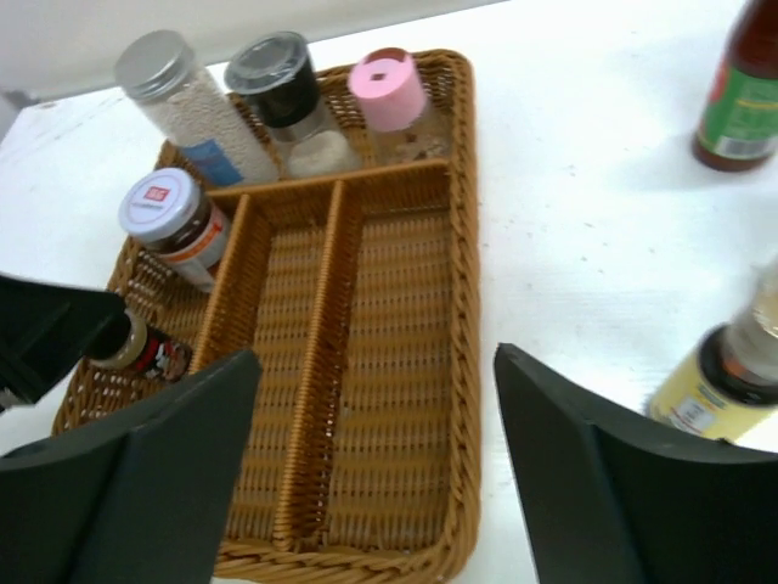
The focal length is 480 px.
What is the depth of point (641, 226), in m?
0.34
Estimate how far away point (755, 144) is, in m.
0.32
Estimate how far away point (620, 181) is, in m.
0.37
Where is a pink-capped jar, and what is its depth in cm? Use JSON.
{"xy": [406, 127], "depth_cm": 33.6}
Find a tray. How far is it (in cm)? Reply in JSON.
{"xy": [347, 280], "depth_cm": 36.2}
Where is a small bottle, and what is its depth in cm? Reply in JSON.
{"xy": [271, 73], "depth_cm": 31.8}
